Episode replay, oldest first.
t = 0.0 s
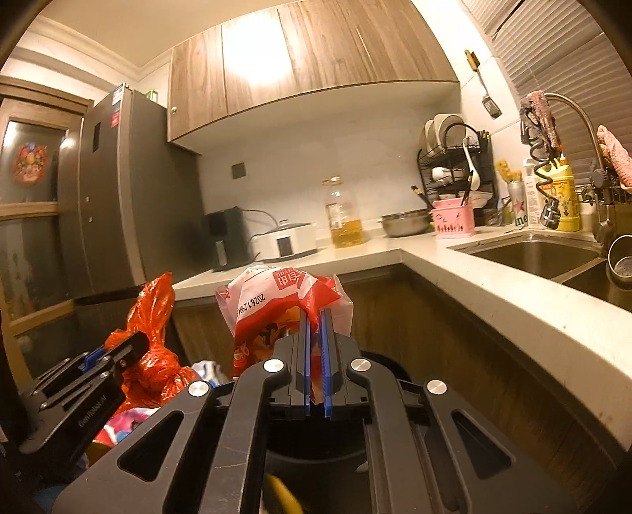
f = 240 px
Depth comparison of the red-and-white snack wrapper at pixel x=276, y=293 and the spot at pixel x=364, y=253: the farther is the spot at pixel x=364, y=253.
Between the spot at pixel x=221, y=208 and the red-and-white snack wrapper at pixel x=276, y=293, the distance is 1415 mm.
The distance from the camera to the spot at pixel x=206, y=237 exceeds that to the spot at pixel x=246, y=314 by 1047 mm.
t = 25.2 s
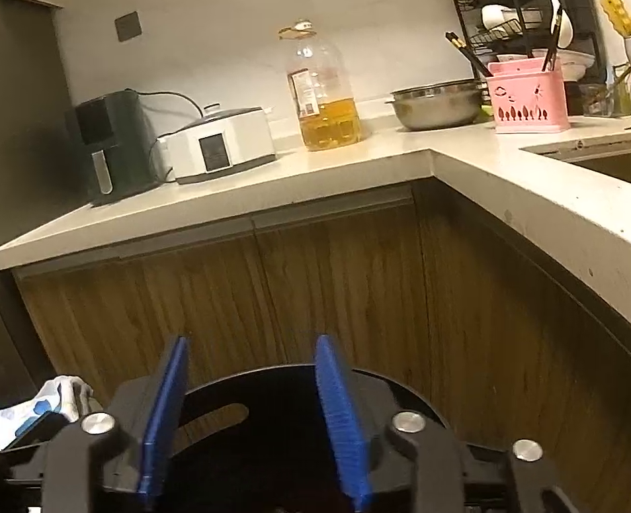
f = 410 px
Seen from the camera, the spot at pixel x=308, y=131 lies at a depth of 1006 mm.
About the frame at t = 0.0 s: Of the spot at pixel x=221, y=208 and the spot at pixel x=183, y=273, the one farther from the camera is the spot at pixel x=221, y=208.
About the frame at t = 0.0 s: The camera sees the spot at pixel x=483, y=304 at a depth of 273 mm.
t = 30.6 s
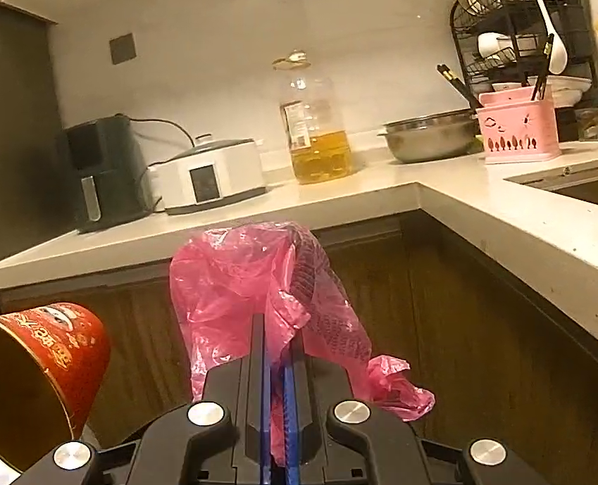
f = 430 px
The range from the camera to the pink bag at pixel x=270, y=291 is 129 mm.
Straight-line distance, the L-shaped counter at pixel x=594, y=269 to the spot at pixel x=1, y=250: 1160 mm.
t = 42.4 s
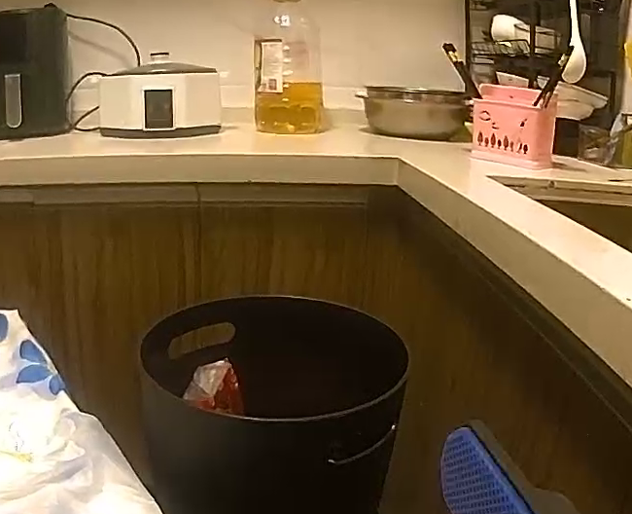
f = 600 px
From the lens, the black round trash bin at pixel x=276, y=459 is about 392 mm away.
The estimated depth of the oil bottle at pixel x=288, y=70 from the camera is 1280 mm.
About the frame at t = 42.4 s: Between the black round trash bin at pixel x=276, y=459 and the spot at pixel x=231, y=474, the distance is 35 mm.
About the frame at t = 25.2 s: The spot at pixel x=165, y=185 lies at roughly 1031 mm from the camera.
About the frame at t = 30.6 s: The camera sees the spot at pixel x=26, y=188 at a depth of 1053 mm.
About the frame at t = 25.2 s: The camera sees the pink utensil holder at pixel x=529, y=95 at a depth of 628 mm.
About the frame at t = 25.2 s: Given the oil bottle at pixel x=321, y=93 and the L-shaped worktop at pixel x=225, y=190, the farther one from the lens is the oil bottle.
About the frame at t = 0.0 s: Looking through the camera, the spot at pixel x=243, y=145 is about 1325 mm away.
